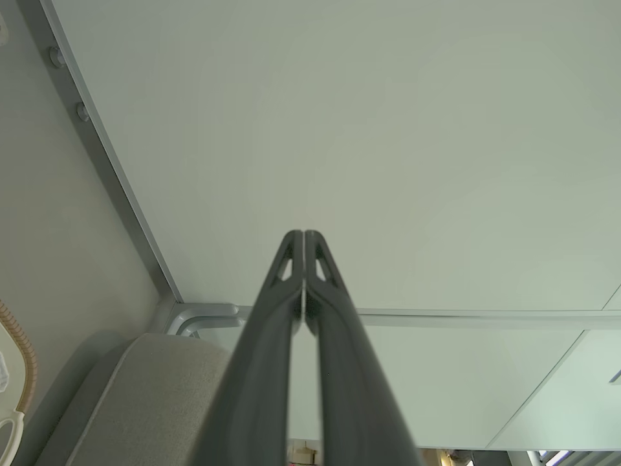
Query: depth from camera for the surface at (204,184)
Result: ~63.0 cm
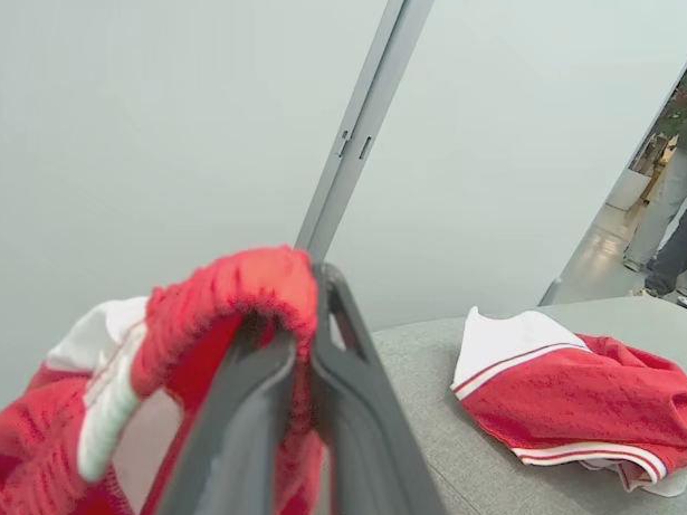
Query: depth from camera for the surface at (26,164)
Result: ~48.4 cm
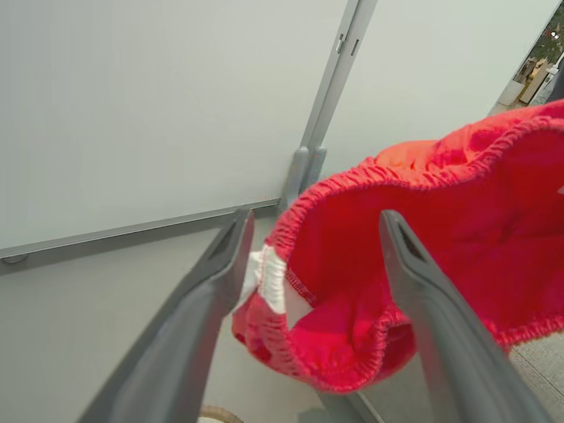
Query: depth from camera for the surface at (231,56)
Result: ~52.1 cm
